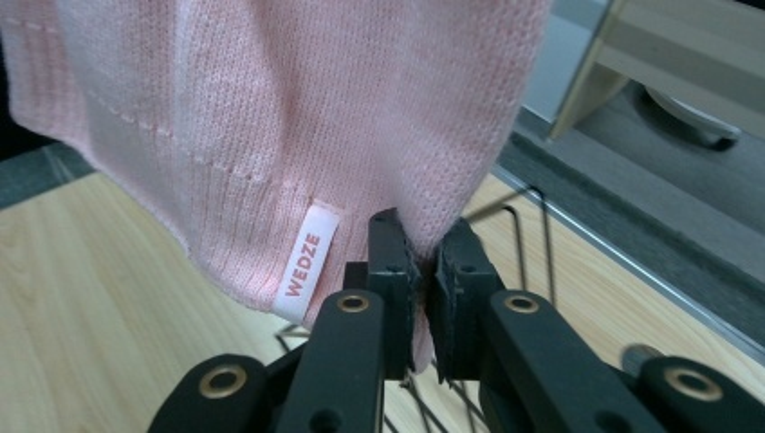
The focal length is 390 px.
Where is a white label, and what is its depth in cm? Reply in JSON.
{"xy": [305, 262], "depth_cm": 13.4}
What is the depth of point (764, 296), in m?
1.063
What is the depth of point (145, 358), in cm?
33.2
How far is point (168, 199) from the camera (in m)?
0.143
